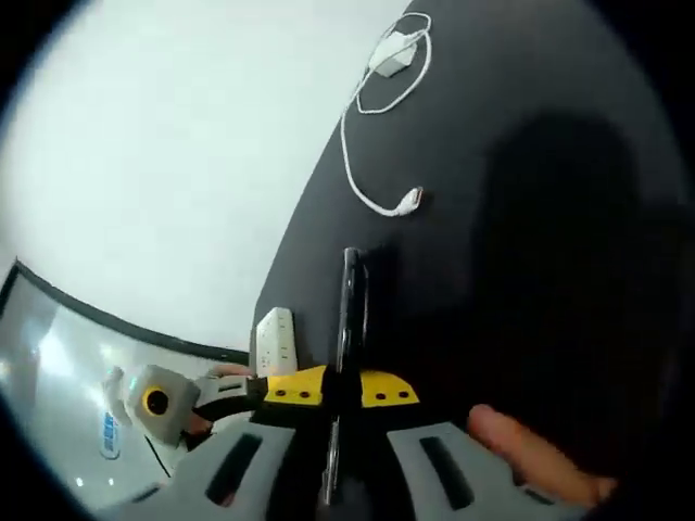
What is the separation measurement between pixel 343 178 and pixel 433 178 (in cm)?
14.7

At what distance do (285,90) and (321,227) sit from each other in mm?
259

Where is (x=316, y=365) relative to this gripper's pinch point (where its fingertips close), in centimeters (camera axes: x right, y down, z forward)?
(-3.9, 4.4, 7.2)

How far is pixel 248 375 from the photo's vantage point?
0.610 ft

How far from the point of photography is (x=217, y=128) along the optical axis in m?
0.31

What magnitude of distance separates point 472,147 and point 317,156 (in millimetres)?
351

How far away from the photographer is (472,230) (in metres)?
0.09

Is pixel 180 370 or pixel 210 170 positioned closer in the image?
pixel 210 170

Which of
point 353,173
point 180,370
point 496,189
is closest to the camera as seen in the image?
point 496,189

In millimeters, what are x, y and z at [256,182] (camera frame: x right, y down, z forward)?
(-173, -151, 402)

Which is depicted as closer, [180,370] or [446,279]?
[446,279]

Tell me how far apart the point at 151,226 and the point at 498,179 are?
60.1cm

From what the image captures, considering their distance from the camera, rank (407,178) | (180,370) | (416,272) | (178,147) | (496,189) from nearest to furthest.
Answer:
(496,189) → (416,272) → (407,178) → (178,147) → (180,370)

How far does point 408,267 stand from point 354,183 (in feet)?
0.39

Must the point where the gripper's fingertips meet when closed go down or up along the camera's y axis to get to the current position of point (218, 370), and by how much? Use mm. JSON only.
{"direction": "down", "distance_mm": 57}

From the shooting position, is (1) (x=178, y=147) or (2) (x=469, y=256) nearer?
(2) (x=469, y=256)

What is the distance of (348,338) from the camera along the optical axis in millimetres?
97

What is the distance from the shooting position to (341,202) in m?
0.24

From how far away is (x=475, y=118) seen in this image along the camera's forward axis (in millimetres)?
95

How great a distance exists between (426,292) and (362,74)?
1.292ft

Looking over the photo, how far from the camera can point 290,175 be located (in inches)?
16.12

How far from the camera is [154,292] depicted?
19.92 inches

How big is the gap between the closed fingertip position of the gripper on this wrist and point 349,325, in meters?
0.04

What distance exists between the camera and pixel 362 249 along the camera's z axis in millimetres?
178

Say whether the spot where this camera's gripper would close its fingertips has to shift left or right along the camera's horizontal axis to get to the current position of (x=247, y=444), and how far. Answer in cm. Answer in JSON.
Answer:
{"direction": "left", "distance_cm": 4.1}

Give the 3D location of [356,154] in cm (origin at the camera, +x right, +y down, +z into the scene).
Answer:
(1.2, -11.7, 23.4)

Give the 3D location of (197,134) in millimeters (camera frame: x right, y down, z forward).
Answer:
(-269, -230, 302)
